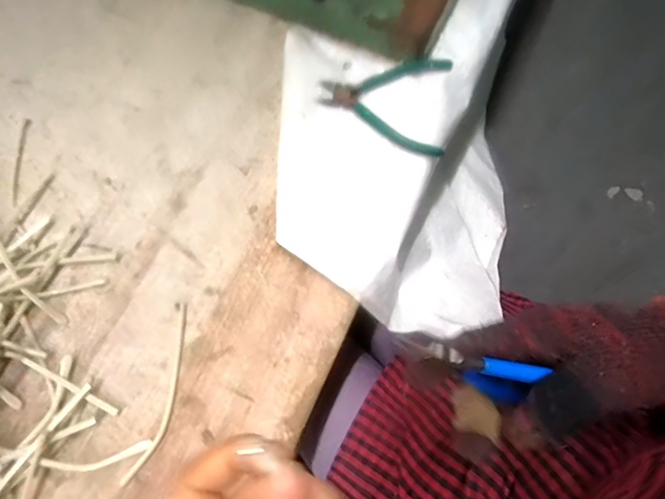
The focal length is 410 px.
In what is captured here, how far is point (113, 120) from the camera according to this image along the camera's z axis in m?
0.402

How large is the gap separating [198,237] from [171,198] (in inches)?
1.91

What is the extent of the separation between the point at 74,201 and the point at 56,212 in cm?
1.8

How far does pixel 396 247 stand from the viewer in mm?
349

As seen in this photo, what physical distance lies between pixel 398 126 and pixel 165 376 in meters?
0.290

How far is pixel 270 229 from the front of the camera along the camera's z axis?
14.12 inches

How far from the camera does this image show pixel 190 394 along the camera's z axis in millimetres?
324

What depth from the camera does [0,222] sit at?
0.372m

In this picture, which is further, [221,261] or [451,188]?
[451,188]

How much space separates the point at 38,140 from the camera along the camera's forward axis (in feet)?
1.317

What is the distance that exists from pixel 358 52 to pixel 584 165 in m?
1.074

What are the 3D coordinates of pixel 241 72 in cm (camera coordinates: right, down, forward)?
(-9.2, -17.9, 41.4)

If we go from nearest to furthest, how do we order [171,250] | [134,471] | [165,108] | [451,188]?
[134,471] → [171,250] → [165,108] → [451,188]

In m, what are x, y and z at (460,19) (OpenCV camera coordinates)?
(0.128, -0.230, 0.410)

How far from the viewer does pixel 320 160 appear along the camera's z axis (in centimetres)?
36.6

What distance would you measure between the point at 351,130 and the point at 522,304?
0.300 m

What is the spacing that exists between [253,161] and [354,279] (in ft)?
0.483

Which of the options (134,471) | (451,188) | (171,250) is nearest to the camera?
(134,471)

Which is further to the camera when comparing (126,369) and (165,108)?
(165,108)

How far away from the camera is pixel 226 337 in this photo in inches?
13.18

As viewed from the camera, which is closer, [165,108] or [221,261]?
[221,261]

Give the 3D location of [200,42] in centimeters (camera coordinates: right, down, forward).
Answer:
(-14.0, -21.9, 43.5)

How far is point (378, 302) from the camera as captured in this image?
35.4 cm
